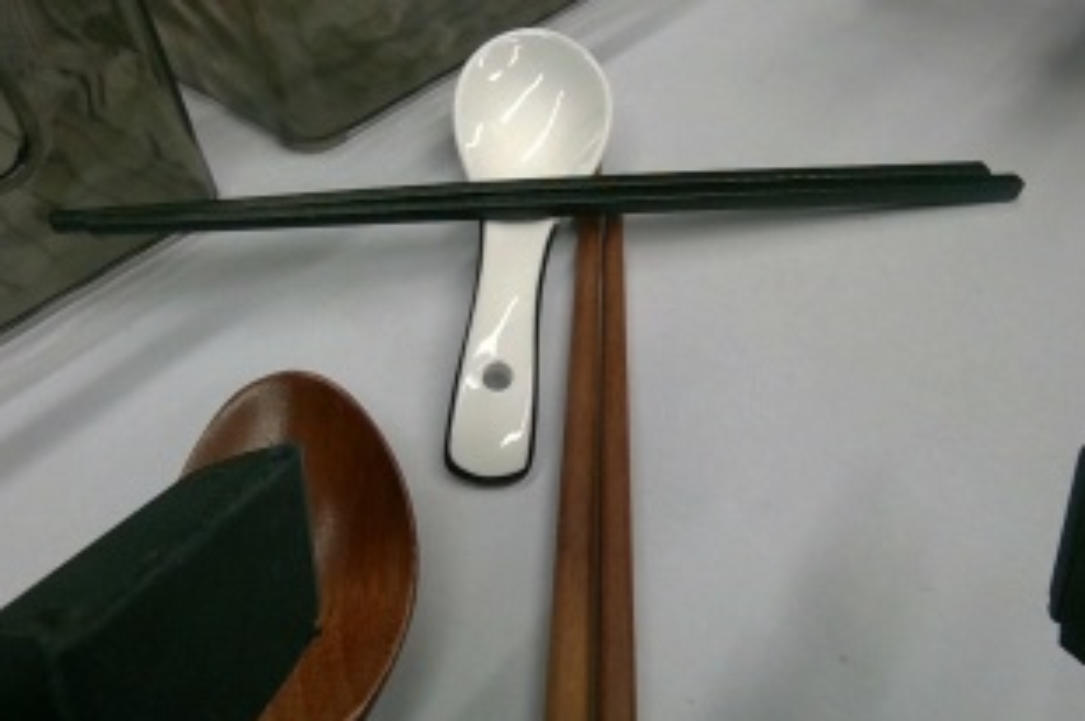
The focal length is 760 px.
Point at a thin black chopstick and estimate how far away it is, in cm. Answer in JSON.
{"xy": [918, 183], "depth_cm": 21.4}
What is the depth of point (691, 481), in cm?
15.6
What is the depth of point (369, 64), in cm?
20.6
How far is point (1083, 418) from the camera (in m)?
0.18
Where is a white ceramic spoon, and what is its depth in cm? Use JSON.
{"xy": [530, 85], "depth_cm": 20.8}
